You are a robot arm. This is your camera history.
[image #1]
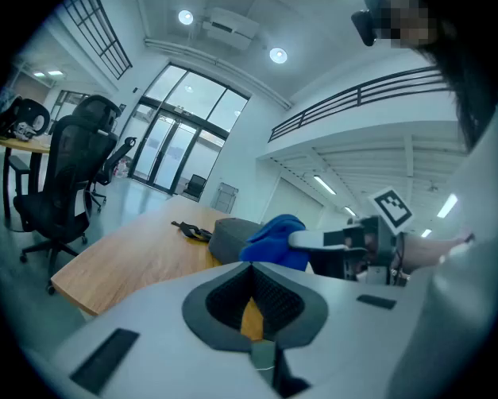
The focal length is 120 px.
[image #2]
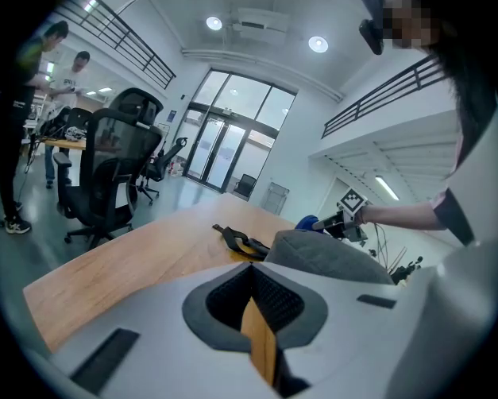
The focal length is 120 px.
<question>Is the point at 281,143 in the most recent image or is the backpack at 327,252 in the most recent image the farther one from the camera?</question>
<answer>The point at 281,143 in the most recent image.</answer>
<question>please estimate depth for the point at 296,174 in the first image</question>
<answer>Its depth is about 15.3ft.</answer>
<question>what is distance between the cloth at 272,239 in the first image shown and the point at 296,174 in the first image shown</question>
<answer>I get 16.3ft.</answer>
